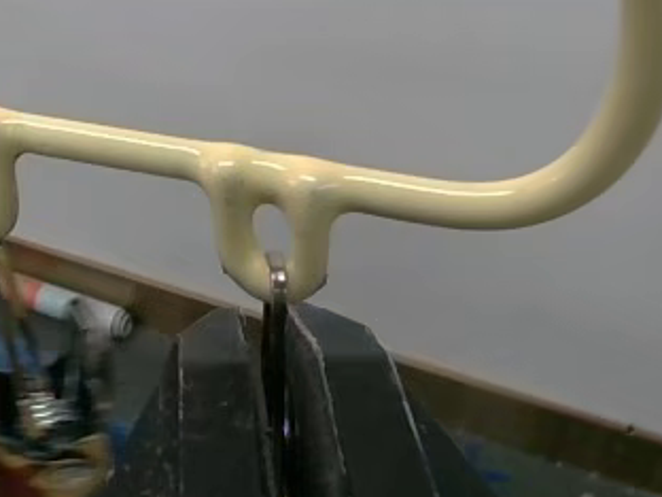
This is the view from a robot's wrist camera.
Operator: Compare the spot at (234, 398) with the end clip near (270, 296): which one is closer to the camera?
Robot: the spot at (234, 398)
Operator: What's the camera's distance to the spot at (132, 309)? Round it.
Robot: 119 centimeters
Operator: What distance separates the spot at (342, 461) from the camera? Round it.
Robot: 7 centimeters
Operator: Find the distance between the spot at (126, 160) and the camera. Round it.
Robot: 11 centimeters
